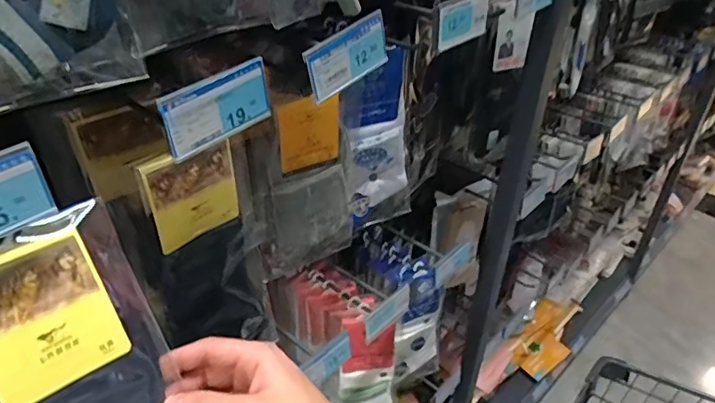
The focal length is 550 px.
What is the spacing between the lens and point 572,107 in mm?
1165

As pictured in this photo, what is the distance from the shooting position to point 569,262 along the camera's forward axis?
72.55 inches

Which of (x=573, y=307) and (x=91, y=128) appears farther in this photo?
(x=573, y=307)

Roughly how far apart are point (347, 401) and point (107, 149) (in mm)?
493

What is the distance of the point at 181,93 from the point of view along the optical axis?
329 mm

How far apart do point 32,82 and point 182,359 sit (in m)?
0.200

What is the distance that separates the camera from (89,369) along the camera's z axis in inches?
13.50

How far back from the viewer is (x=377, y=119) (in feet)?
2.140

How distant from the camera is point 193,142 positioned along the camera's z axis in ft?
1.136

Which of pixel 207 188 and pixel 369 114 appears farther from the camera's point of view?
pixel 369 114

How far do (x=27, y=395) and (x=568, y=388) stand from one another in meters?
1.731

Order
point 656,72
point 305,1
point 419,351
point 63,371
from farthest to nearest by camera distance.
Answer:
point 656,72 > point 419,351 > point 305,1 > point 63,371

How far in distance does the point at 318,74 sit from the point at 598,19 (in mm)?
804

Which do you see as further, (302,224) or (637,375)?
(637,375)

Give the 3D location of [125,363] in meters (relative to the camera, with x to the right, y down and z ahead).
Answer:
(-0.151, 0.105, 0.356)

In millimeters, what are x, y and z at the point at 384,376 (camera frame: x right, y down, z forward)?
(39, 253, 790)

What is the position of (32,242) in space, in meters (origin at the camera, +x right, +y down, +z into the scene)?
(-0.198, 0.025, 0.333)

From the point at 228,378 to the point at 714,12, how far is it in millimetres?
1741

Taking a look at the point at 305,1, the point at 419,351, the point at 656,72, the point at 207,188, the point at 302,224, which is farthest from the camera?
the point at 656,72

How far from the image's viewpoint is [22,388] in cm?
32.2

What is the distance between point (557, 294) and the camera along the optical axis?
5.995ft

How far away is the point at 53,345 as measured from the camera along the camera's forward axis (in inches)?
13.10

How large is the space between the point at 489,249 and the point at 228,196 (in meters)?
0.587
